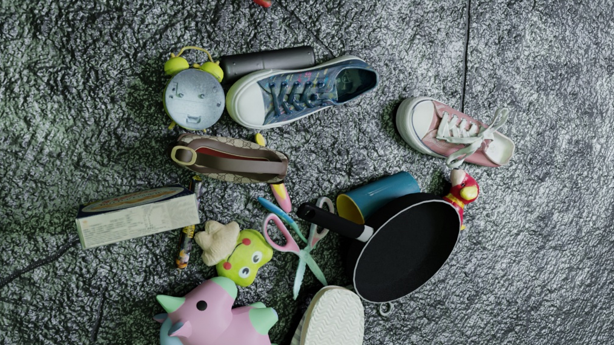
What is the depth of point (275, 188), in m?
0.85
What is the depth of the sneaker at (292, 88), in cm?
81.2
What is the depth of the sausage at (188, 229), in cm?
82.4
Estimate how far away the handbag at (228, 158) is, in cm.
76.4
